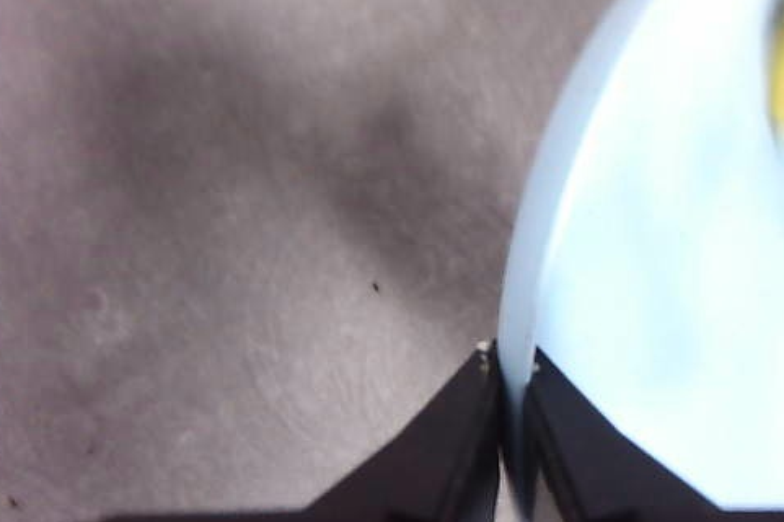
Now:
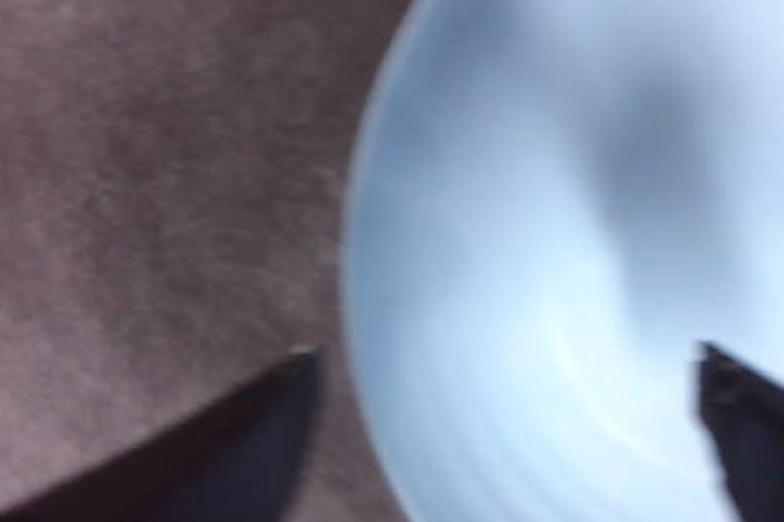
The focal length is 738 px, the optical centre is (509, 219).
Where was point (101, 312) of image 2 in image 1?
out of view
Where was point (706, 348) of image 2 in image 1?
on the gripper
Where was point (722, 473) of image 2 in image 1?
on the gripper
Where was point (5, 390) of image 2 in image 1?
out of view
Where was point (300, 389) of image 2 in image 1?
on the gripper
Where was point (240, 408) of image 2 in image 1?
on the gripper
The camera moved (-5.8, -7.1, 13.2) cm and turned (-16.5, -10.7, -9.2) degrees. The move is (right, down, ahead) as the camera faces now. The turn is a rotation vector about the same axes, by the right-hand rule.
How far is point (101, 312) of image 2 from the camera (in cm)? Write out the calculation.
Match in image 1: out of view, so can't triangulate
Estimated depth ~ 17.1 cm
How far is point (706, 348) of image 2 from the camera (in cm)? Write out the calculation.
Match in image 1: it moves with the camera, so can't triangulate
Estimated depth ~ 13.6 cm
